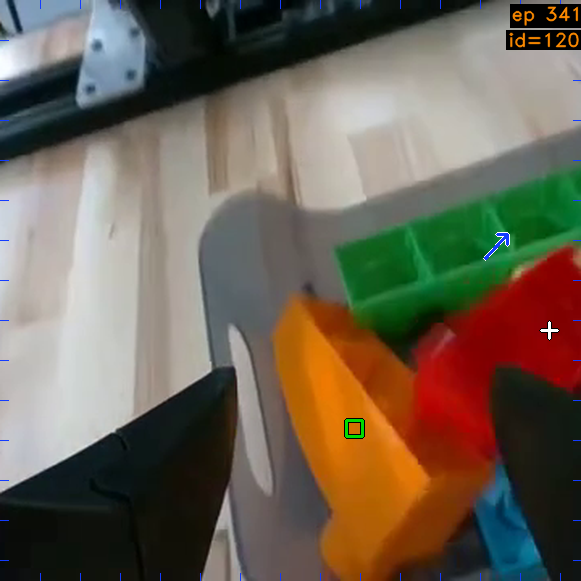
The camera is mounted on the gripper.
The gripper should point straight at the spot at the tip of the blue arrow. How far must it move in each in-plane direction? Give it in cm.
right 6.0; up 1.0
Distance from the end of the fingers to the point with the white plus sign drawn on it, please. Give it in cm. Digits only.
7.1
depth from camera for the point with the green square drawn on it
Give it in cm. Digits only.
16.1
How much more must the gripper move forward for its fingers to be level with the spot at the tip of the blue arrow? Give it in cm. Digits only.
9.4
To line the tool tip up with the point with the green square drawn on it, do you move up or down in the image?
down
